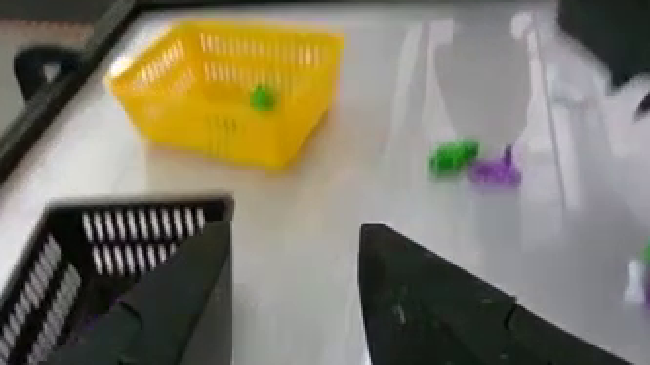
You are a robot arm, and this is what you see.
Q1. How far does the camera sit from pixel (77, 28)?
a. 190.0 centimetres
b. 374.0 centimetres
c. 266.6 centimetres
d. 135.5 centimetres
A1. c

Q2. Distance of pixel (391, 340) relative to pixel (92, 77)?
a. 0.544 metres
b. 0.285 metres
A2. a

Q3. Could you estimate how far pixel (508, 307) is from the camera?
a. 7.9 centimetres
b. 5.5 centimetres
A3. a

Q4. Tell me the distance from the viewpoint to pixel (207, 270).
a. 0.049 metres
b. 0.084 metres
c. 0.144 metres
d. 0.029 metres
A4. b

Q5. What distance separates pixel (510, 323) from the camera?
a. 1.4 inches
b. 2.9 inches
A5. b

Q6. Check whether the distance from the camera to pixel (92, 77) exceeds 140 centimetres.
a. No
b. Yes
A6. a

